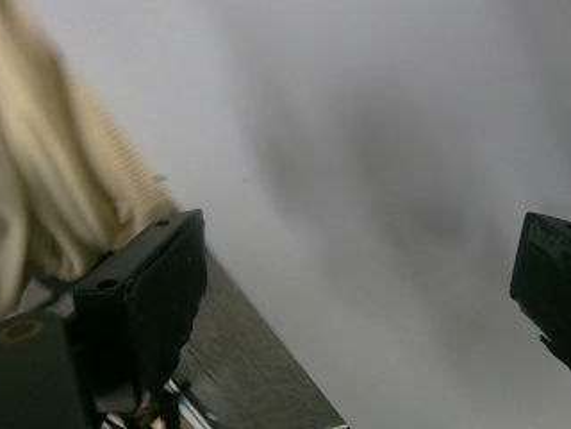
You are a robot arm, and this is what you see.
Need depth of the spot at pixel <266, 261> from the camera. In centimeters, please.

Its depth is about 14cm.

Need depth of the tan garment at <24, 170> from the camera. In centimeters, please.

Its depth is about 21cm.

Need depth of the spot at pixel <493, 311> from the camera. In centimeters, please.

Its depth is about 12cm.

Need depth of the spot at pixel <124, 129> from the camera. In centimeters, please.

Its depth is about 14cm.

